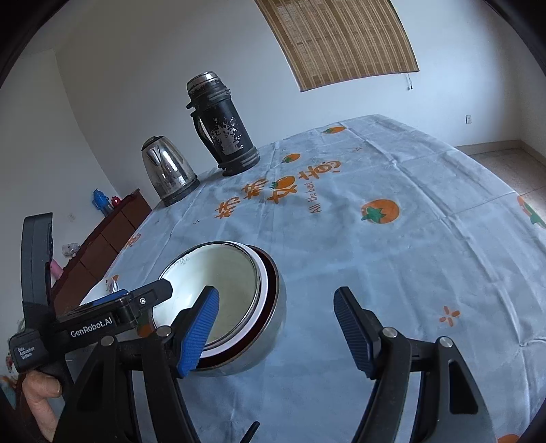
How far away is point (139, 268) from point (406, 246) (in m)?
0.504

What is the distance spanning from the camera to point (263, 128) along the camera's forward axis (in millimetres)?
1703

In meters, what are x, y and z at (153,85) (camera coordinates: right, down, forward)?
(-1.186, -1.458, 1.400)

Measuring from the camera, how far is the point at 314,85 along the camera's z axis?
4.719ft

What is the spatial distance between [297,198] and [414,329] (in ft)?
0.900

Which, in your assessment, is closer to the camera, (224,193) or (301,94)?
(224,193)

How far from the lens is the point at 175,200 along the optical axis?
667 millimetres

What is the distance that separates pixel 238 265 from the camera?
182mm

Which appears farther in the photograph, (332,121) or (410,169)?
(332,121)

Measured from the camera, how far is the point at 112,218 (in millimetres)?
1799

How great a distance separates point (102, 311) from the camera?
0.099 m

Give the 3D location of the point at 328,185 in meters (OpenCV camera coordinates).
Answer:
(0.093, -0.087, 0.353)

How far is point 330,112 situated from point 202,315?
6.254 ft

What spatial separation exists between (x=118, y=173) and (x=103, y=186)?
0.985 ft

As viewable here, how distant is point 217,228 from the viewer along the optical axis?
0.385 m

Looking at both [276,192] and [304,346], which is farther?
[276,192]

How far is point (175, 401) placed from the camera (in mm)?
41
